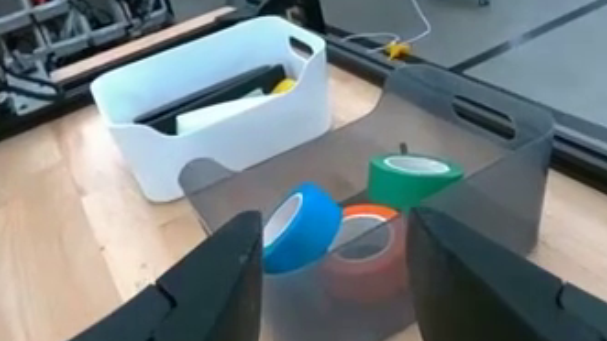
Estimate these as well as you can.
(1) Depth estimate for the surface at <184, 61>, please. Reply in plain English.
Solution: From the viewpoint of this photo, the surface at <184, 61> is 57.4 centimeters away.
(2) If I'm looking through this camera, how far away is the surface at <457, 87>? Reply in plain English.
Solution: The distance from the camera to the surface at <457, 87> is 40.4 centimeters.
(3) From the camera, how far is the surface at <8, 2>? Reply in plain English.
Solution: Relative to the camera, the surface at <8, 2> sits at a depth of 209.2 centimeters.
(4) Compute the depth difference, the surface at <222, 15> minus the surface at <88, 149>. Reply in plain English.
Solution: How much farther the surface at <222, 15> is than the surface at <88, 149> from the camera: 20.9 centimeters.
